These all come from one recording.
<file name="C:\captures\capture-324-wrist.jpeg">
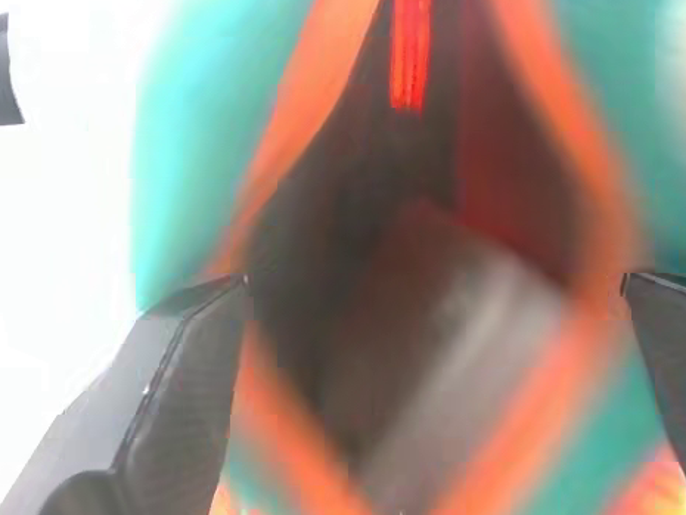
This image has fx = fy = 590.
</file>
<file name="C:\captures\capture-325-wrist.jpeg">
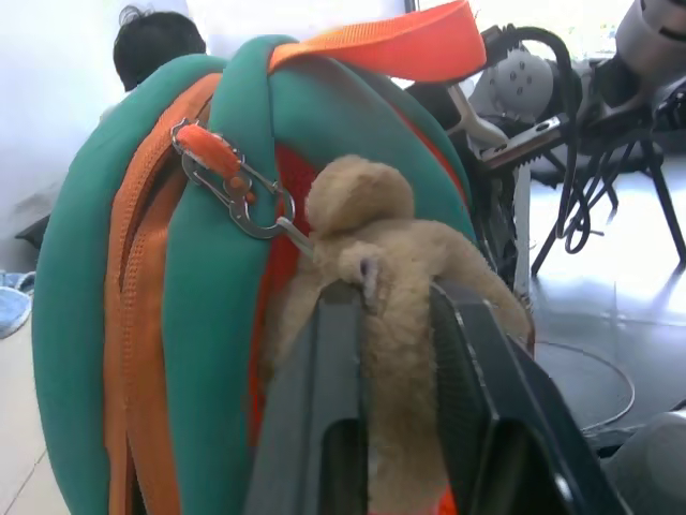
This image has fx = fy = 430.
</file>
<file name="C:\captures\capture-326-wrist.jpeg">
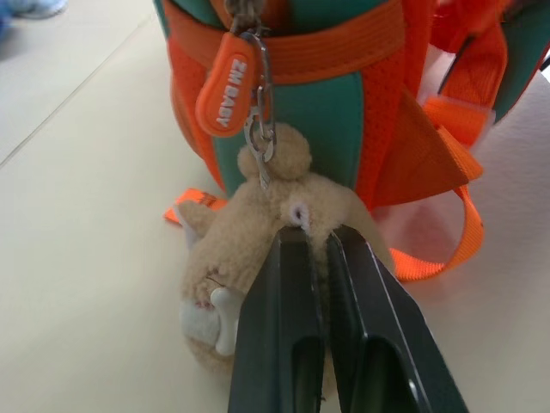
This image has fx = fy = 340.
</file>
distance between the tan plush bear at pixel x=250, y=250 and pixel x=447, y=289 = 106 millimeters
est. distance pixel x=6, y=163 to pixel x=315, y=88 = 270 millimeters
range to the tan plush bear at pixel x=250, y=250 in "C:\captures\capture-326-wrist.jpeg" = 91 millimeters
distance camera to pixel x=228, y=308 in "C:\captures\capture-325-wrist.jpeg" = 98 millimeters
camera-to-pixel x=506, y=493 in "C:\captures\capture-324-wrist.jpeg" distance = 118 millimeters
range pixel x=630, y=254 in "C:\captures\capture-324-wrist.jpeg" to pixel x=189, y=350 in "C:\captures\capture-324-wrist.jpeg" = 75 millimeters
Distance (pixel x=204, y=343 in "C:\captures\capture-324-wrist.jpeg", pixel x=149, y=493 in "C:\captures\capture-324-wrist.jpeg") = 21 millimeters
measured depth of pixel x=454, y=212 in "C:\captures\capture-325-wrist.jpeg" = 146 millimeters
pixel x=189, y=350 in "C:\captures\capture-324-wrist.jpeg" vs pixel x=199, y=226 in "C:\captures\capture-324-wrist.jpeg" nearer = pixel x=189, y=350 in "C:\captures\capture-324-wrist.jpeg"
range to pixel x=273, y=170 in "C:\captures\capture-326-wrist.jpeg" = 96 millimeters
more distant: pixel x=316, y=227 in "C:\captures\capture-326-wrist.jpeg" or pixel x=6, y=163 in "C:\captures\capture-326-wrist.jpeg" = pixel x=6, y=163 in "C:\captures\capture-326-wrist.jpeg"
